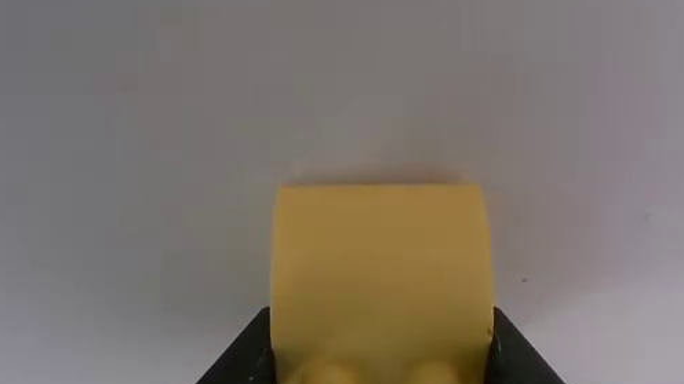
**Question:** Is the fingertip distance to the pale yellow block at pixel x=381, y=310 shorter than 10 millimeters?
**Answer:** Nope.

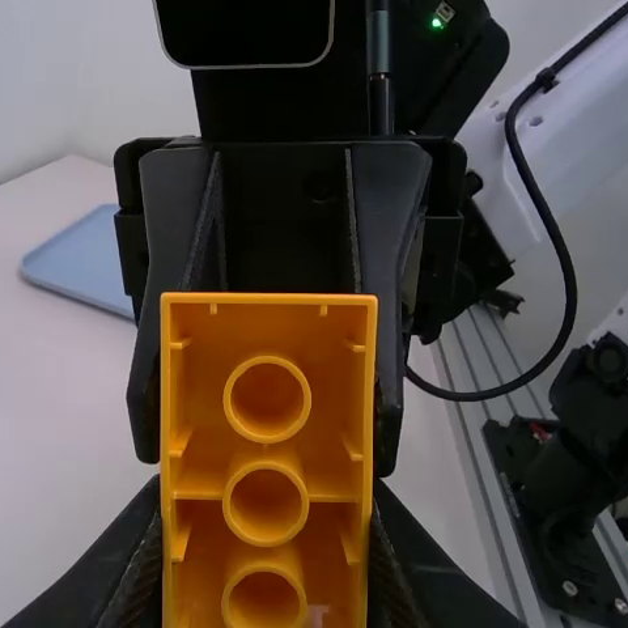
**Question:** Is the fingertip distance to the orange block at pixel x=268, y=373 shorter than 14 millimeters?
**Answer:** Nope.

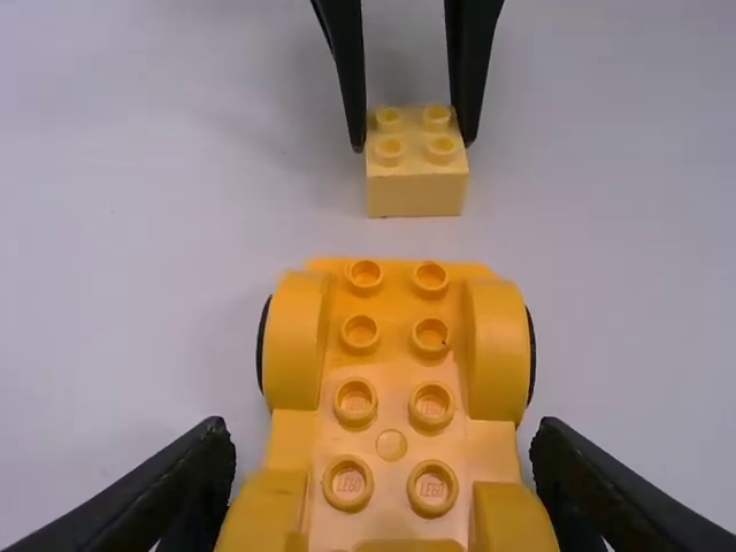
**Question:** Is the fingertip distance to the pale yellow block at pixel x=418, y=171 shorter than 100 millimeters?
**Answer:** Yep.

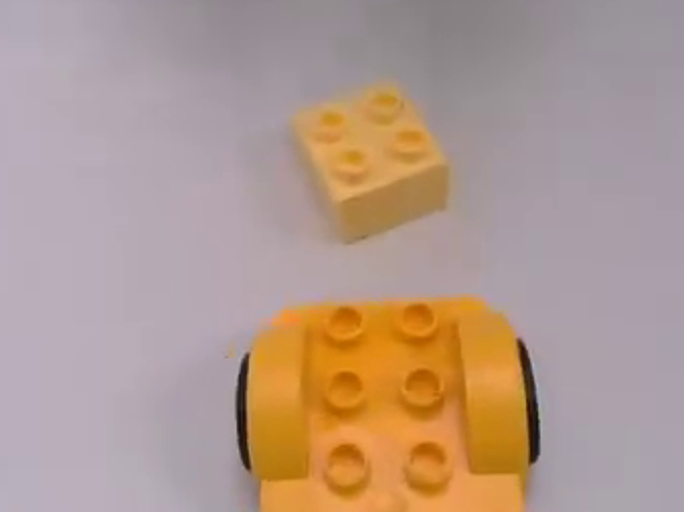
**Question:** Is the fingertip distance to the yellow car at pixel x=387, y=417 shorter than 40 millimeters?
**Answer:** Nope.

